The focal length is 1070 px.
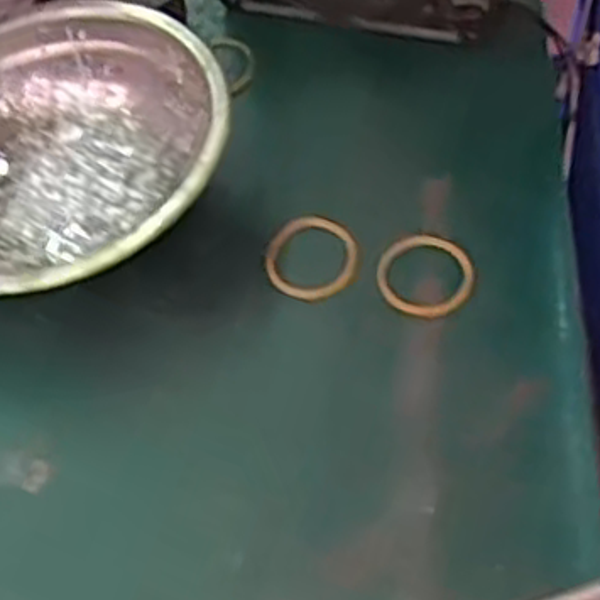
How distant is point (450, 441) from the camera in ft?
1.068

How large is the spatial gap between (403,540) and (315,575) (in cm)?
2.7

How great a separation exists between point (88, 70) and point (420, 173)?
0.134m

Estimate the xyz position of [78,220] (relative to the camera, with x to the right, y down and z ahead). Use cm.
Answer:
(-8.0, -2.9, 38.5)

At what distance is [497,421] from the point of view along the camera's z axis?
32.7cm

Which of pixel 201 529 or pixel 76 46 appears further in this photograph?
pixel 76 46

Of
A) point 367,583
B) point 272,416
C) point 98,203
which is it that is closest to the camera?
point 367,583

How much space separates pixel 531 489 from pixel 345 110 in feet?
0.579

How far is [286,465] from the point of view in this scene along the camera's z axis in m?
0.323

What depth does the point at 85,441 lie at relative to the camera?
0.335 meters

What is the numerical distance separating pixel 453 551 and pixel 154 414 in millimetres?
101

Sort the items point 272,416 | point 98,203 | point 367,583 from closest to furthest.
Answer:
point 367,583, point 272,416, point 98,203

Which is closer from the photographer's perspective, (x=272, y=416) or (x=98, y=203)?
(x=272, y=416)

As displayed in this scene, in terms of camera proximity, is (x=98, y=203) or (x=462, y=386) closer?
(x=462, y=386)

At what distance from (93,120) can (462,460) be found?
0.194m

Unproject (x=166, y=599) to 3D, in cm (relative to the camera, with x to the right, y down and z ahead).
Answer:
(-3.6, 8.0, 29.9)

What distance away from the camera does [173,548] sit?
12.05 inches

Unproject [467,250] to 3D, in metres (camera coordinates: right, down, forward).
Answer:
(0.058, -0.017, 0.372)

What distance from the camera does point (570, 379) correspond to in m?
0.331

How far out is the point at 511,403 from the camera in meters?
0.330

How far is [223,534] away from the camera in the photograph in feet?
1.007

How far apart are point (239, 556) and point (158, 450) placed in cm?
4.5

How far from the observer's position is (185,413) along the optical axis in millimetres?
338
